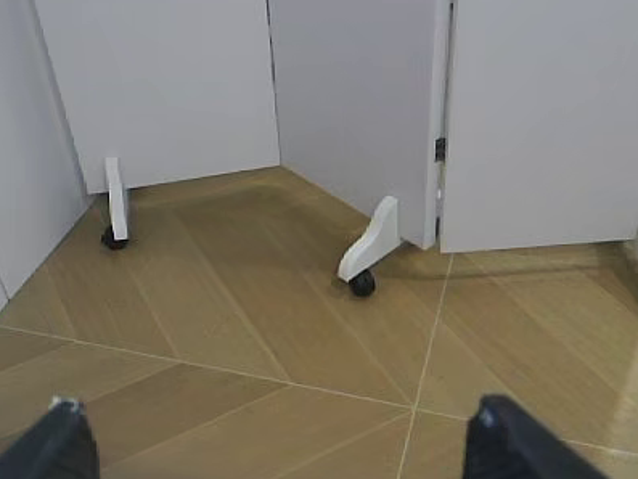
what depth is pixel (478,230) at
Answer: Approximately 137 cm.
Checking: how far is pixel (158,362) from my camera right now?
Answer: Approximately 129 cm.
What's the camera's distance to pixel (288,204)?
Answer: Approximately 161 cm.
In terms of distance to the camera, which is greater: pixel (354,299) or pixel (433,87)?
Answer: Pixel (354,299).
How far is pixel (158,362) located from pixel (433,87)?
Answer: Approximately 62 cm.
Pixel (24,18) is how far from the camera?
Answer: Approximately 136 cm.
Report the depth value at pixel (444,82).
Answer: Approximately 119 cm.
